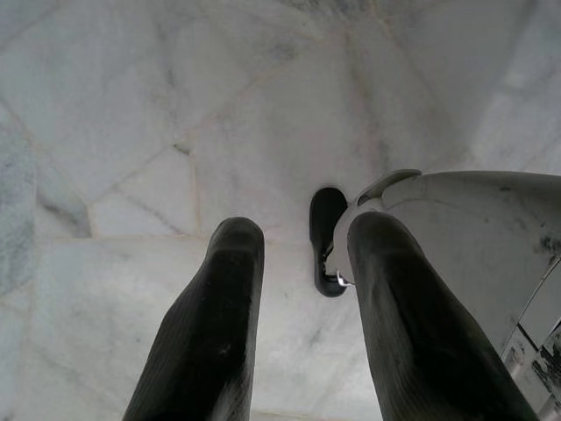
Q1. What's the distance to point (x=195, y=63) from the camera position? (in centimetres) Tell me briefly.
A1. Depth: 62.7 centimetres.

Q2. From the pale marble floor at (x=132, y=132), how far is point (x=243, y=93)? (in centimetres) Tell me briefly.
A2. Just about 21.0 centimetres.

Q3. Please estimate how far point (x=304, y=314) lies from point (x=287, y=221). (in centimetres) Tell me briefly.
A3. Close to 17.4 centimetres.

